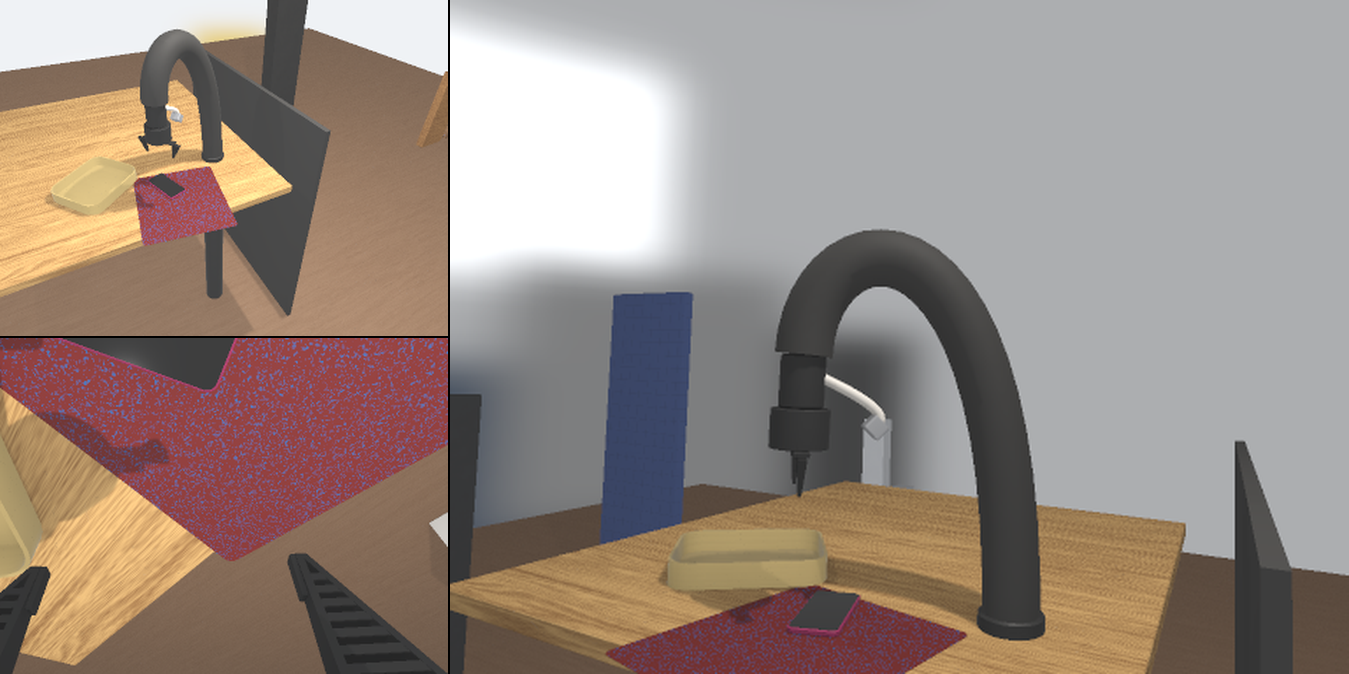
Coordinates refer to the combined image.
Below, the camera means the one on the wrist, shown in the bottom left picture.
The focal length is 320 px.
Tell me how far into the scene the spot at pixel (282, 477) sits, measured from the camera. 12.5in.
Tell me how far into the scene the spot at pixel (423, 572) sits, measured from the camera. 81.9in.
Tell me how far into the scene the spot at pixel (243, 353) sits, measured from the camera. 9.4in.
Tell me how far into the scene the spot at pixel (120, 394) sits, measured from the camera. 9.8in.
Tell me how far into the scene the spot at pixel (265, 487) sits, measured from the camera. 12.7in.
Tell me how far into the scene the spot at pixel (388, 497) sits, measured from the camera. 64.2in.
